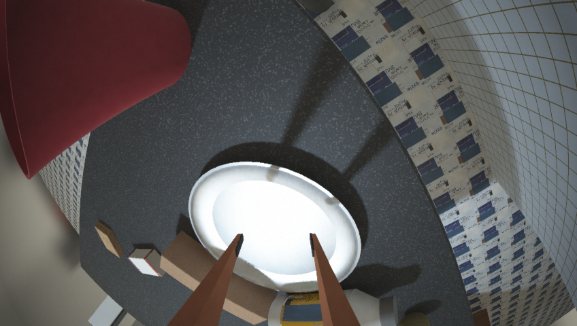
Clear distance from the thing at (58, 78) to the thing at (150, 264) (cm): 23.9 cm
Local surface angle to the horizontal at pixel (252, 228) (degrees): 0 deg
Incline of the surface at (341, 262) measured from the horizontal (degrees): 22 deg
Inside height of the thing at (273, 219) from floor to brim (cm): 0.9 cm
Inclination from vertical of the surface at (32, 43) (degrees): 7 deg
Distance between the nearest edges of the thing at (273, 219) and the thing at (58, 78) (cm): 6.8 cm
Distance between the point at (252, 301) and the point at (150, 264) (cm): 17.0 cm
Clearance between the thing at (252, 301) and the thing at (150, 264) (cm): 7.2 cm
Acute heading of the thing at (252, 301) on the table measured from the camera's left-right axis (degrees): 31 deg
